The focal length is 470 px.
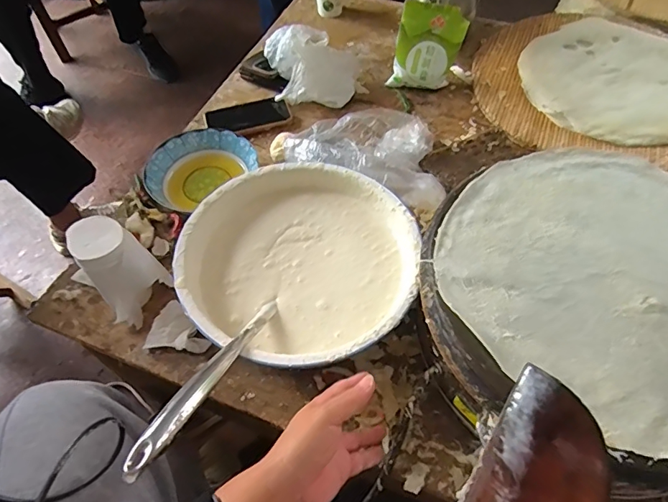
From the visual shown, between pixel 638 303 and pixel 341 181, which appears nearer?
pixel 638 303

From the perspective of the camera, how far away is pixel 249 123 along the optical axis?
2.753 feet

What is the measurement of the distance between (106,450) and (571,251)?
50.3 centimetres

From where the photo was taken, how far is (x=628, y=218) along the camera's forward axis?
509 millimetres

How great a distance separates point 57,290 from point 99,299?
0.059 meters

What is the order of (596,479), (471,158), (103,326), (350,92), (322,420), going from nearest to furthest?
(596,479)
(322,420)
(103,326)
(471,158)
(350,92)

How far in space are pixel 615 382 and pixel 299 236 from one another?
0.383 m

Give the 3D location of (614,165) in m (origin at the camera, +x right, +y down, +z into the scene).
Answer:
(0.341, -0.104, 0.570)

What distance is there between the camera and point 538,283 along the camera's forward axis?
0.469 m

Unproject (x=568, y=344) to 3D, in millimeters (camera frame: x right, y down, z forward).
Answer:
(217, 86, 433)

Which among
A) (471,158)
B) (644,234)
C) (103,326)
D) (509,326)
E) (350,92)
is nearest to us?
(509,326)

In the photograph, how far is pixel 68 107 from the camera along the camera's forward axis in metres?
1.273

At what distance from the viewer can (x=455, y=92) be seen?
879mm

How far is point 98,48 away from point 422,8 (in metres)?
1.407

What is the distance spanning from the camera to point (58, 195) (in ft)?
3.576

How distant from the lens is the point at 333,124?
74.2cm

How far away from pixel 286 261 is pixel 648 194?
16.95 inches

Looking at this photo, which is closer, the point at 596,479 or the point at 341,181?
the point at 596,479

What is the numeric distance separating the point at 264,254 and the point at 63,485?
314 millimetres

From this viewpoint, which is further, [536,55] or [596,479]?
[536,55]

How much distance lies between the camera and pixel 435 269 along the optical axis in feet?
1.609

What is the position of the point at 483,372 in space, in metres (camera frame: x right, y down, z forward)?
(0.136, 0.111, 0.427)

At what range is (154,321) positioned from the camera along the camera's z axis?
23.51 inches
